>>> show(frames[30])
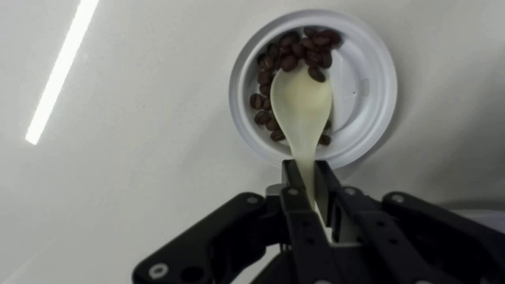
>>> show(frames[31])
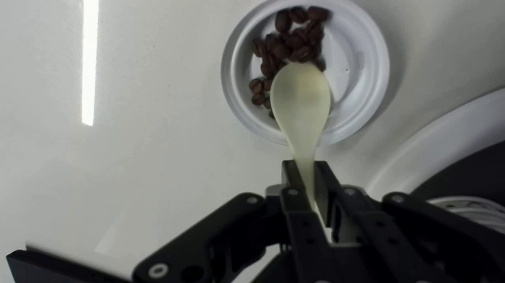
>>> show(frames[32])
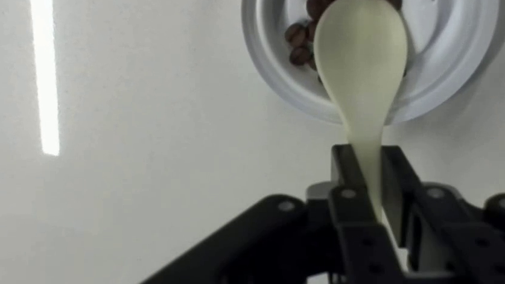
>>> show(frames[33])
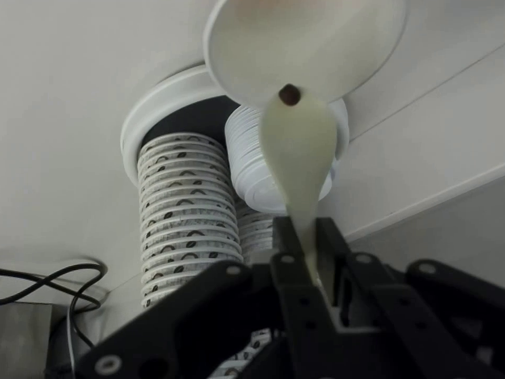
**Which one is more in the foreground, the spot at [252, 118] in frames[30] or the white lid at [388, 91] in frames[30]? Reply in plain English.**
Of the spot at [252, 118] in frames[30] and the white lid at [388, 91] in frames[30], the shallower in depth is the white lid at [388, 91] in frames[30].

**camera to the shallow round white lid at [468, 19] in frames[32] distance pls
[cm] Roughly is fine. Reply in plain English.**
The camera sees the shallow round white lid at [468, 19] in frames[32] at a depth of 17 centimeters.

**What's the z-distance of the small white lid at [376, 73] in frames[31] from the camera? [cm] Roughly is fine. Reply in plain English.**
The small white lid at [376, 73] in frames[31] appears at a camera distance of 17 centimeters.

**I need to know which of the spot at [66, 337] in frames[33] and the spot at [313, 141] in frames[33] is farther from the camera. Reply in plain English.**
Between the spot at [313, 141] in frames[33] and the spot at [66, 337] in frames[33], the one that lies farther from the camera is the spot at [66, 337] in frames[33].

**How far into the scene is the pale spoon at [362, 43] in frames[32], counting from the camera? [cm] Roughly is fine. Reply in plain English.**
Relative to the camera, the pale spoon at [362, 43] in frames[32] sits at a depth of 18 centimeters.

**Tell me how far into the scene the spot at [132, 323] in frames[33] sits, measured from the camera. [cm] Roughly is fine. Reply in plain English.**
Measured from the camera, the spot at [132, 323] in frames[33] is 9 centimeters away.

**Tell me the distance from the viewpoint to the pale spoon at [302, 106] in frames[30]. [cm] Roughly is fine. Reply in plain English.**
The pale spoon at [302, 106] in frames[30] appears at a camera distance of 18 centimeters.

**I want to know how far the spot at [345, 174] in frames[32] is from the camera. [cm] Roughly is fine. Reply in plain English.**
The spot at [345, 174] in frames[32] sits 14 centimeters from the camera.

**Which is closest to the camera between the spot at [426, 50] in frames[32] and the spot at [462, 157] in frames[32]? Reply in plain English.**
Between the spot at [426, 50] in frames[32] and the spot at [462, 157] in frames[32], the one more in the foreground is the spot at [426, 50] in frames[32].

